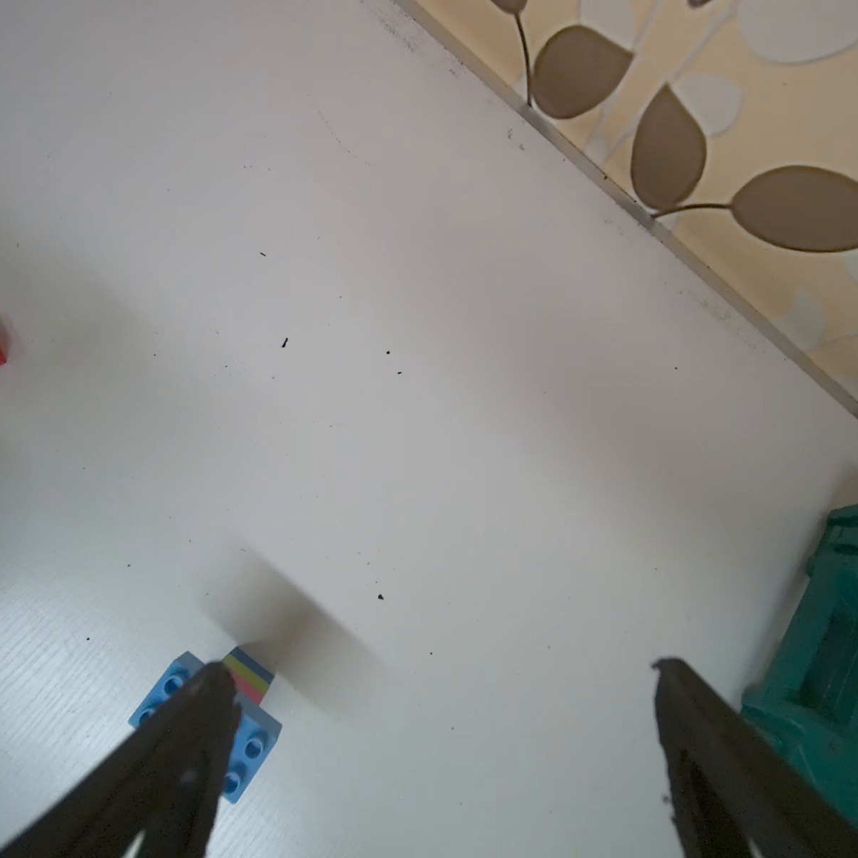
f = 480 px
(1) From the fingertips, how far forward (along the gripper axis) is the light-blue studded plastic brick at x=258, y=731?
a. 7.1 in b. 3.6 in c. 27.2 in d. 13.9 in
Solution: b
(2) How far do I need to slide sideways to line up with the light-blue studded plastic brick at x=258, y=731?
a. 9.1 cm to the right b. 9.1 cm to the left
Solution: b
